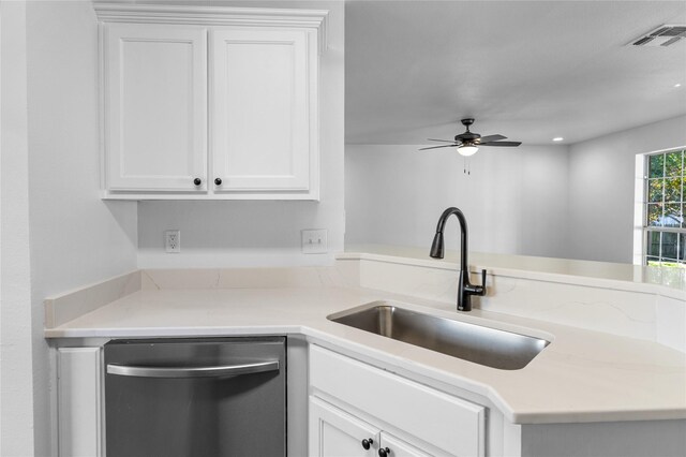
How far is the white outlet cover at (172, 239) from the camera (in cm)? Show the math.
Edges: (172, 229), (172, 252)
Actual size: about 11.1 cm
Apparent size = 252 - 229 = 23 px
Focal length: about 400 px
Depth = focal length * actual size / apparent size = 400 * 11.1 / 23 = 193.0 cm
